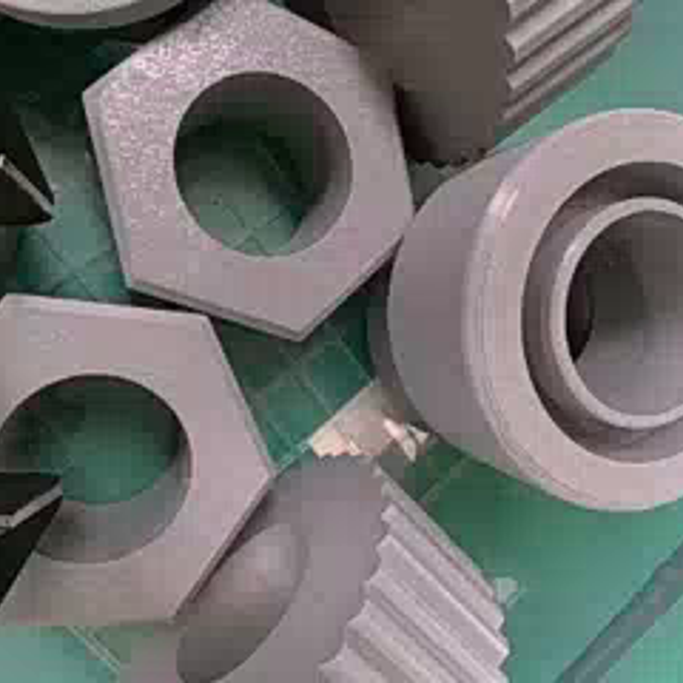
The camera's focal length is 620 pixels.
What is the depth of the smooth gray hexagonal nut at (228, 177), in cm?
19.5
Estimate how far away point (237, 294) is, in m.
0.189
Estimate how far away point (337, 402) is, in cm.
24.5
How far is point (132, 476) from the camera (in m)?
0.228
